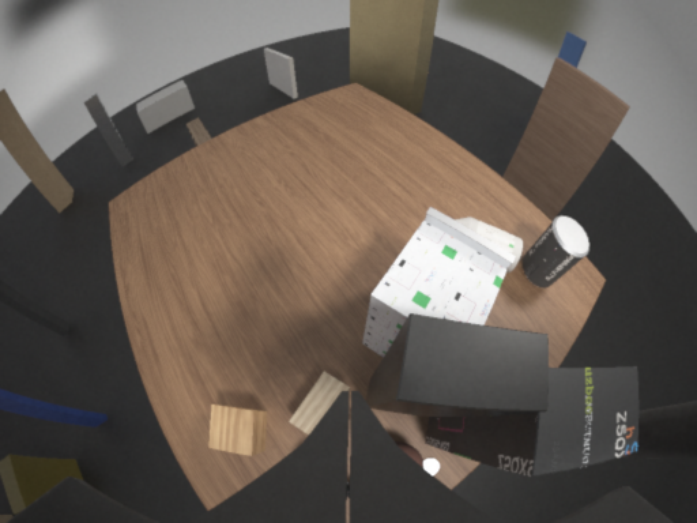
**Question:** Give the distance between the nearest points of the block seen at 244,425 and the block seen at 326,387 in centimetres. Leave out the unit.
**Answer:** 3.8

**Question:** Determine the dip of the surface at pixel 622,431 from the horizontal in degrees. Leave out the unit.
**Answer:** 0

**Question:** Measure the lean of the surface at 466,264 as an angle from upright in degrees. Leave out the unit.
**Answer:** 90

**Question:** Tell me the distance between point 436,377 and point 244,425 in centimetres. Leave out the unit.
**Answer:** 25.5

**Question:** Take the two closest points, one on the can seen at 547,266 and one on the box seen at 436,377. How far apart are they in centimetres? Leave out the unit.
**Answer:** 25.1

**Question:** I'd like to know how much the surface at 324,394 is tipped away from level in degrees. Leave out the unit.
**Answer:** 0

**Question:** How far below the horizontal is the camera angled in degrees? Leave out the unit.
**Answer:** 60

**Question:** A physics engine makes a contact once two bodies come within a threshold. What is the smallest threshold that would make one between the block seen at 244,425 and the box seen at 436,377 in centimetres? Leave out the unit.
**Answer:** 12.4

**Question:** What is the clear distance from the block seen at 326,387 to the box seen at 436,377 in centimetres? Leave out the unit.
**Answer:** 2.3

